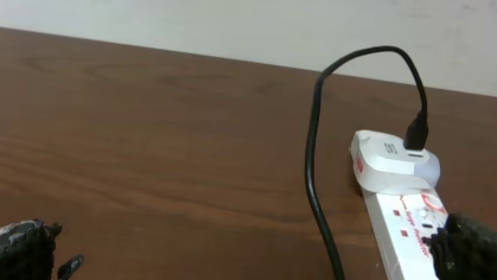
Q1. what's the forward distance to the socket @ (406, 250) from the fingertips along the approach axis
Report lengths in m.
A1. 0.149

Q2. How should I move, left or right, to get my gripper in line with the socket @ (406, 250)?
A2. right

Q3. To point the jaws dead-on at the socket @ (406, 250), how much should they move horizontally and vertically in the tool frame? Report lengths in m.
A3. right: 0.126, then down: 0.142

